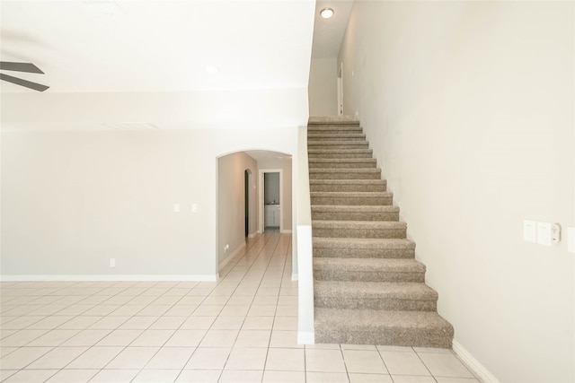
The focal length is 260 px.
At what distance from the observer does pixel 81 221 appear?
414 centimetres

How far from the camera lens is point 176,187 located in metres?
4.12

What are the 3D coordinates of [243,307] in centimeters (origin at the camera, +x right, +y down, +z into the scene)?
(-52, 138, 306)

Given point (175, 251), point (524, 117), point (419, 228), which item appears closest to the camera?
point (524, 117)

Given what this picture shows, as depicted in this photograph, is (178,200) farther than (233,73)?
Yes

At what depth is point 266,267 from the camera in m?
4.71

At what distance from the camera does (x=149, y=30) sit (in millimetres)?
2191

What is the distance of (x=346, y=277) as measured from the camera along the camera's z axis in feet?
8.73

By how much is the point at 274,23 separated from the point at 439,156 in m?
1.83

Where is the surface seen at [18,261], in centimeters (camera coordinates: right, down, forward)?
(-434, 113, 416)

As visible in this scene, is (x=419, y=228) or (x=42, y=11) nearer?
(x=42, y=11)

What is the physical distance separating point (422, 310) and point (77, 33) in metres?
3.95

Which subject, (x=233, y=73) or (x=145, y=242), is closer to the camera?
(x=233, y=73)

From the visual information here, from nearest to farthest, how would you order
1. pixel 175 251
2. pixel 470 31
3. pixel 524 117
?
pixel 524 117 < pixel 470 31 < pixel 175 251

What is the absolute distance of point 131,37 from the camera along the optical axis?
2281 millimetres

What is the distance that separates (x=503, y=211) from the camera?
1.61m

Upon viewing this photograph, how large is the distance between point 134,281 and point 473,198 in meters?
4.58

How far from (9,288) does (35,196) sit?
140 cm

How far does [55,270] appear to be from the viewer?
163 inches

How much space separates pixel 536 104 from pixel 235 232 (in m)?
5.23

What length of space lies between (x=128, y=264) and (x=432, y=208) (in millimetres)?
4389

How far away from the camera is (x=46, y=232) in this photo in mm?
4145

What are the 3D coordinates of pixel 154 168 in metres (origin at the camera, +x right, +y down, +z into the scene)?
(-2.14, -0.37, 4.12)
